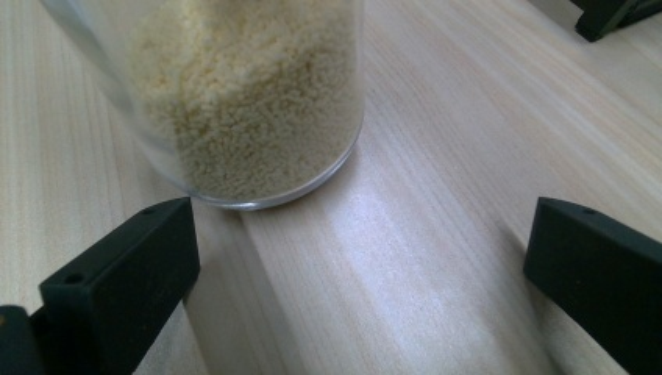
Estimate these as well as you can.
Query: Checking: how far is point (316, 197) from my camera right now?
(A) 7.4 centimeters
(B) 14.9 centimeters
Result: A
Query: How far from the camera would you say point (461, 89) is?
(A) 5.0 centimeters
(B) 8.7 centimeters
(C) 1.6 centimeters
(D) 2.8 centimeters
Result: B
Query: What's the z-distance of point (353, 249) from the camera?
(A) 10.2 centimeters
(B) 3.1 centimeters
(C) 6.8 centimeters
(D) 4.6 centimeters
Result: C
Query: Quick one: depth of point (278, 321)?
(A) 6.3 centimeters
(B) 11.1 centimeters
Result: A
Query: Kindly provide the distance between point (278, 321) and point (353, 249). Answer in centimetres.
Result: 2.0 centimeters.
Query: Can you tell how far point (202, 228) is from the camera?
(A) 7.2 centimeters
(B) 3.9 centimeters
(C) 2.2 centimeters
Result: A
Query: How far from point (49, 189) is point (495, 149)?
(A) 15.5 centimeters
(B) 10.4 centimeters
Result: B
